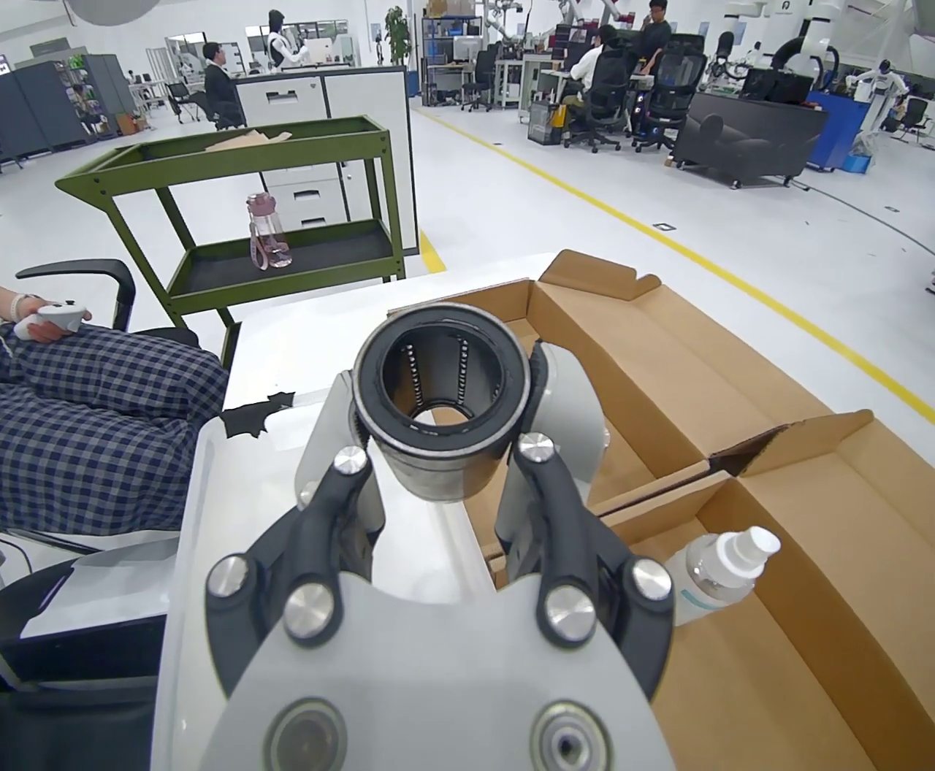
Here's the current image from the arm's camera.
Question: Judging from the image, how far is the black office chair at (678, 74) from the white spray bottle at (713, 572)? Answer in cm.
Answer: 492.2

